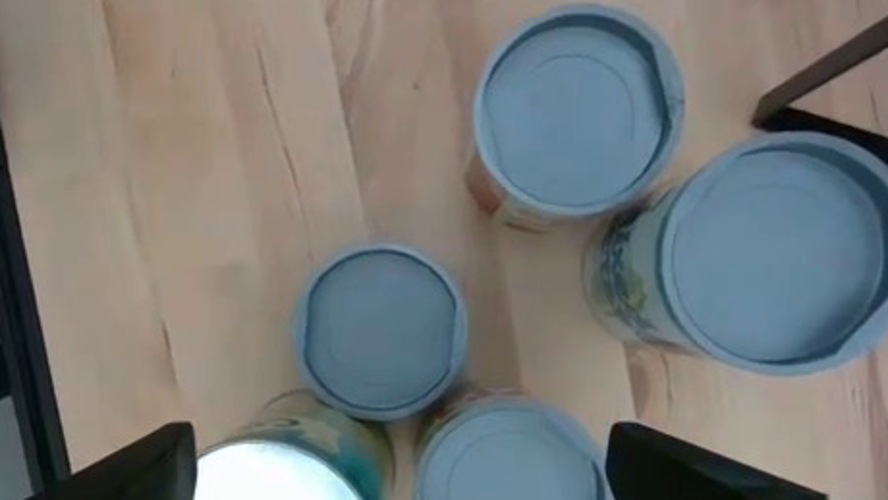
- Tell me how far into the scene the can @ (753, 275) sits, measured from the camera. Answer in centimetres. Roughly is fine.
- 17 cm
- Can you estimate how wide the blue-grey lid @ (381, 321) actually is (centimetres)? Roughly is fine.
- 6 cm
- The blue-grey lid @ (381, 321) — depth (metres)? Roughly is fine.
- 0.23 m
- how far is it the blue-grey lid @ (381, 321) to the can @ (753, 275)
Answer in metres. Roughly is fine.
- 0.12 m
